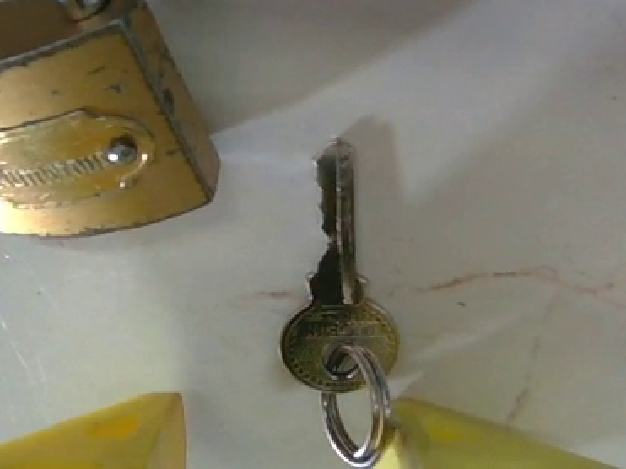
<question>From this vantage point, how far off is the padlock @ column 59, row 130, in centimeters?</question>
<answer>6.5 centimeters.</answer>
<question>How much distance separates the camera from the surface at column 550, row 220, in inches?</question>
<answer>About 3.2 inches.</answer>
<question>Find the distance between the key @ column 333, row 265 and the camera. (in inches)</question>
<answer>Close to 3.4 inches.</answer>
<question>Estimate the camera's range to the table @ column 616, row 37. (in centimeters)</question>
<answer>Roughly 7.3 centimeters.</answer>
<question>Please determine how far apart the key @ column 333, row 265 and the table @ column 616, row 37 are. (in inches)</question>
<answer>I'd say 1.7 inches.</answer>
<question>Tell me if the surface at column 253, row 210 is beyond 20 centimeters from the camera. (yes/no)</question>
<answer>No.</answer>
